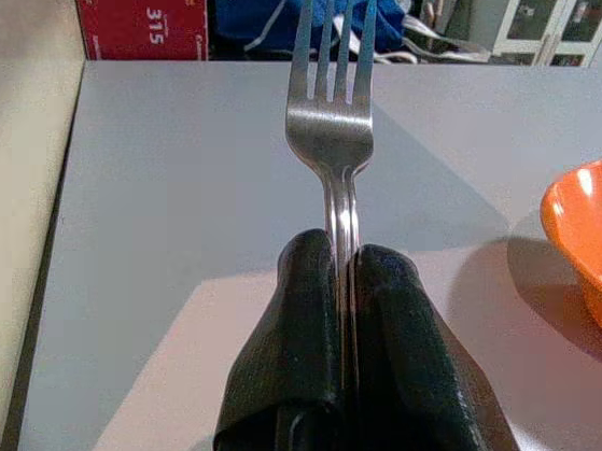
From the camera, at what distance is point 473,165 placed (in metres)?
0.417

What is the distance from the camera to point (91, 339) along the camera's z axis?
0.215 meters

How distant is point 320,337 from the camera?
0.210 ft

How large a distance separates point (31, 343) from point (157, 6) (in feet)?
1.648

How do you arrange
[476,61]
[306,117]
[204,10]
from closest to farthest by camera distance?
[306,117] < [204,10] < [476,61]

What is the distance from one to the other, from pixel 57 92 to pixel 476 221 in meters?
0.364

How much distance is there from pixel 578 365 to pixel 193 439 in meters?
0.198

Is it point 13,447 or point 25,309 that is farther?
point 25,309

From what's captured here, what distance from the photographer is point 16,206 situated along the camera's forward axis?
9.05 inches

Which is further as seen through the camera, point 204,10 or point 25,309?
point 204,10

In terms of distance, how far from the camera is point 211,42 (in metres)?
0.717

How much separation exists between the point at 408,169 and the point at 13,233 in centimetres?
30.5

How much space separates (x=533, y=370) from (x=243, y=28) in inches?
26.38

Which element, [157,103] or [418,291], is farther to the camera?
[157,103]

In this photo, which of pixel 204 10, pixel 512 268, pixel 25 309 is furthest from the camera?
pixel 204 10

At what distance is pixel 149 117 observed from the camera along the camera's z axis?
44.2 cm

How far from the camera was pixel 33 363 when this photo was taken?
202 millimetres

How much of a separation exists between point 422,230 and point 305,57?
8.18 inches

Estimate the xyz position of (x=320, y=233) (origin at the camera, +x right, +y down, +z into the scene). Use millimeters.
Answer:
(4, 2, 99)

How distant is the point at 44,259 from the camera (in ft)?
0.865

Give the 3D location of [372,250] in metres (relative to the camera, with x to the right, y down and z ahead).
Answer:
(0.015, 0.005, 0.090)

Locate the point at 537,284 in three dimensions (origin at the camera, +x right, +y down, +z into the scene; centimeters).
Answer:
(15.2, 3.8, 27.6)

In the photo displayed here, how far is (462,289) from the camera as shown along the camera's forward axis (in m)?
0.267
